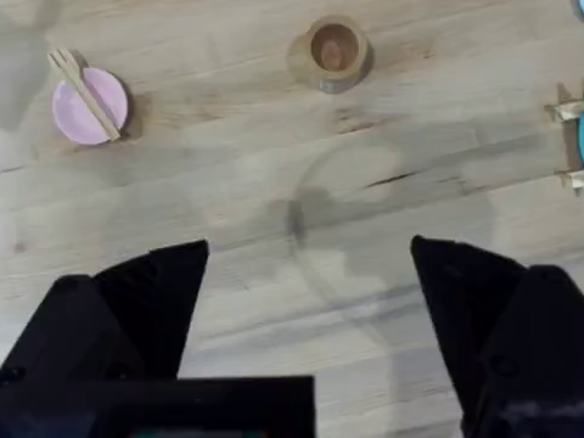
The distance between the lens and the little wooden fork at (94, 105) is 47 cm.
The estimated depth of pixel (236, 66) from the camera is 46 cm.
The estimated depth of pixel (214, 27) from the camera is 46 cm.
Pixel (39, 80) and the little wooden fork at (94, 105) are 7 cm apart.
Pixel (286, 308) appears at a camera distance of 47 cm.
